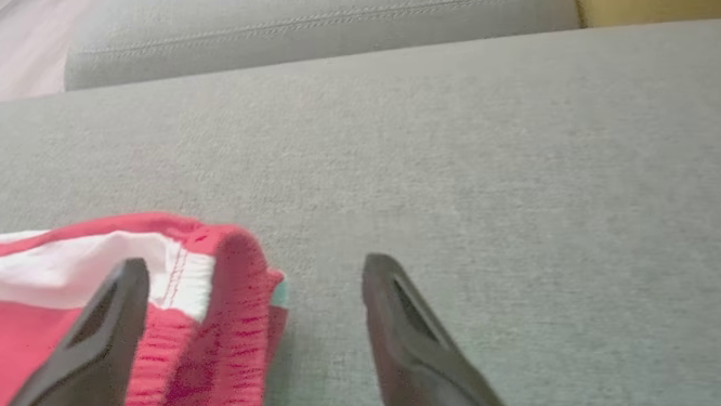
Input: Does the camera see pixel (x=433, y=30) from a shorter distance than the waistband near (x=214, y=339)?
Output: no
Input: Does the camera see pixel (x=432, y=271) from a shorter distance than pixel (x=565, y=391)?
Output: no
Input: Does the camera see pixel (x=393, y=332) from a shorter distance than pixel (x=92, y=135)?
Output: yes
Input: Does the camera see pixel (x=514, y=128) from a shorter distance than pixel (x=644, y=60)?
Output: yes
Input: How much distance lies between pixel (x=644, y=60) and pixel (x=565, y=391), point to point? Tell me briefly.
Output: The Euclidean distance from pixel (x=644, y=60) to pixel (x=565, y=391) measures 0.224 metres.
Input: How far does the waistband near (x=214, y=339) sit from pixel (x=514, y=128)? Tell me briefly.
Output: Taking depth into account, pixel (x=514, y=128) and the waistband near (x=214, y=339) are 0.189 metres apart.
